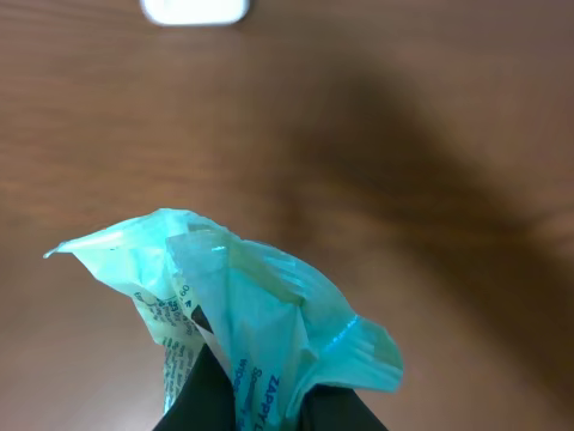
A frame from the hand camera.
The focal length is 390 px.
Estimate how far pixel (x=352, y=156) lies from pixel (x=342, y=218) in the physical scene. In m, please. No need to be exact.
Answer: Approx. 0.06 meters.
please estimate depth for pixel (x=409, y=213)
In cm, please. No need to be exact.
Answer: Approx. 33 centimeters.
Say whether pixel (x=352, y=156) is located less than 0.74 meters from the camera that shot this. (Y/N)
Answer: Y.
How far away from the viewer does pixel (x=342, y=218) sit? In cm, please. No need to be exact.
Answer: Approx. 33 centimeters.
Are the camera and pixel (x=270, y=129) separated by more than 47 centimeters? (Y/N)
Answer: N.
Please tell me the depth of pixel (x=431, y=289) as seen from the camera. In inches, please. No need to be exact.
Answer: Approx. 13 inches.
